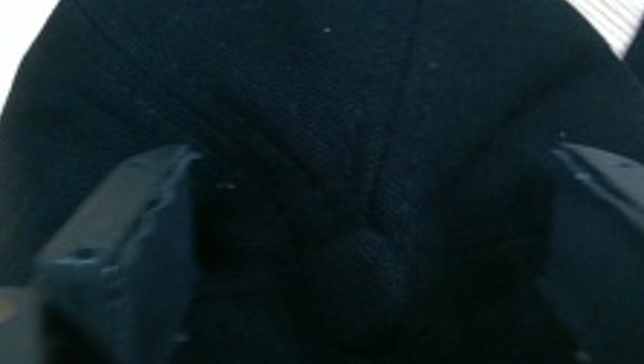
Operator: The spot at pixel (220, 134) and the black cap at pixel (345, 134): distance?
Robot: About 2.1 cm.
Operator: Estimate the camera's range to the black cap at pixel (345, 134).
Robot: About 10.6 cm.
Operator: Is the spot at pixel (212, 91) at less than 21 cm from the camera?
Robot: Yes.
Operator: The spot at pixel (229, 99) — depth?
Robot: About 10.8 cm.
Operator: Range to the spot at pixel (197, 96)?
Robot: About 10.9 cm.
